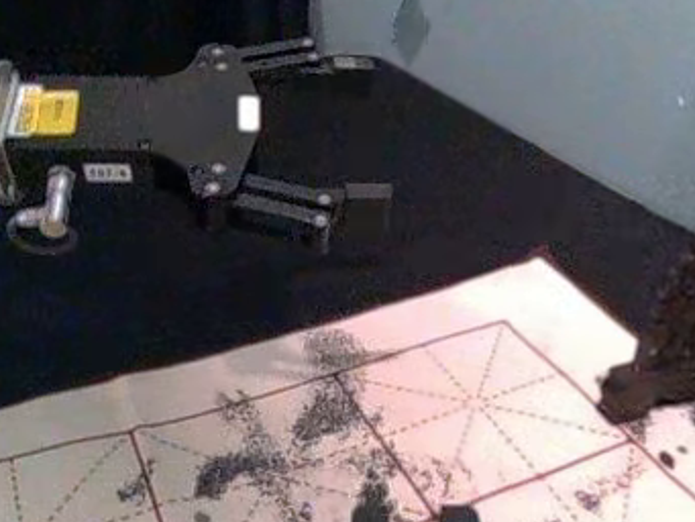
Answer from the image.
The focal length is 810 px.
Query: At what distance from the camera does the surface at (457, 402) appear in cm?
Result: 37.0 centimetres
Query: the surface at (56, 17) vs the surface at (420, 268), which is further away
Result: The surface at (56, 17)
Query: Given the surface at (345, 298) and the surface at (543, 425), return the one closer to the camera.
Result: The surface at (543, 425)
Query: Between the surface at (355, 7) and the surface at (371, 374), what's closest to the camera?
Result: The surface at (371, 374)
